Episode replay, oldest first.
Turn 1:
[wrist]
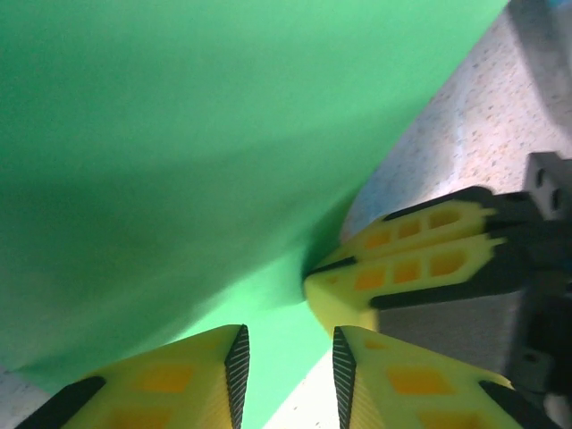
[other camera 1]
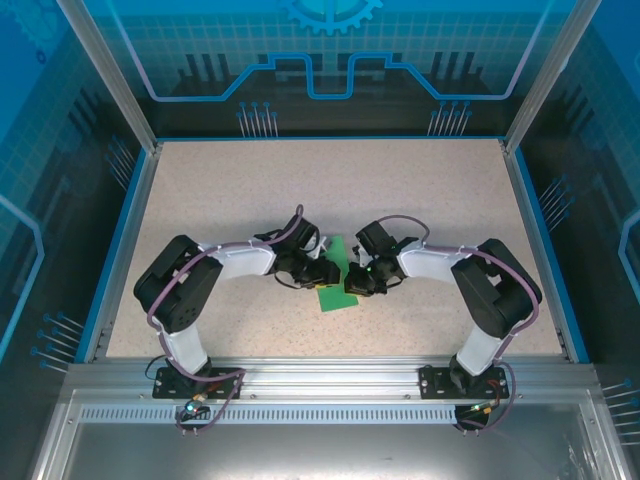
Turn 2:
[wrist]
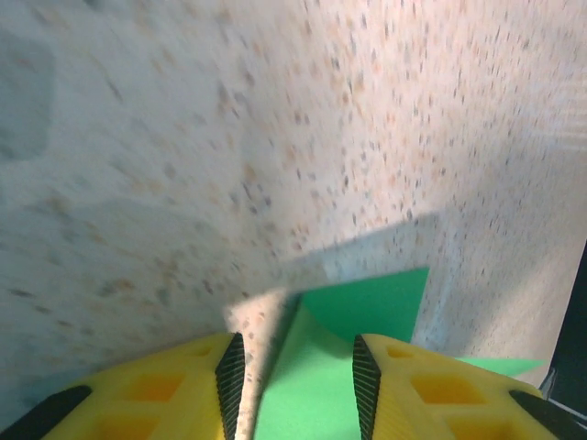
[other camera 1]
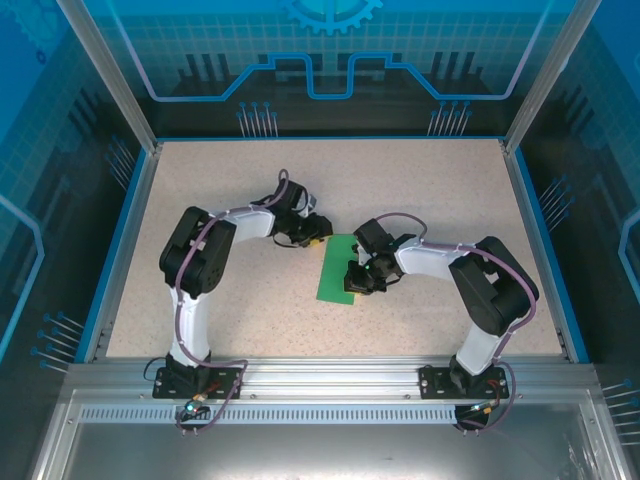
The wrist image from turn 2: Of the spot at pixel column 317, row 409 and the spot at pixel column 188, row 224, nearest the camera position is the spot at pixel column 188, row 224.
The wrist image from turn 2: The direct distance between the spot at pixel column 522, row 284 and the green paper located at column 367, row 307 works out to 9.3 inches.
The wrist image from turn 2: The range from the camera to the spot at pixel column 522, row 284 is 11.9 inches.
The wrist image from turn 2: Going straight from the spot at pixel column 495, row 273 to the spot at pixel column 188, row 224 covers 9.1 inches.
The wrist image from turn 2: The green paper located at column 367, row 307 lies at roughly 5.4 inches from the camera.
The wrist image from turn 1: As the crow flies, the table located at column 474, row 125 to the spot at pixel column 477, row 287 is 5.5 inches.
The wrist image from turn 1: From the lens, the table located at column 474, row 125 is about 7.5 inches away.
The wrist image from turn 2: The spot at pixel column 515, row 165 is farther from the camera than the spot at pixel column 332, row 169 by 4.4 inches.
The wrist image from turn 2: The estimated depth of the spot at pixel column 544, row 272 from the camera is 13.8 inches.
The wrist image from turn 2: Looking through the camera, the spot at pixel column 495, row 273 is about 9.5 inches away.
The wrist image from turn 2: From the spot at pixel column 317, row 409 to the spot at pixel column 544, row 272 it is 12.8 inches.
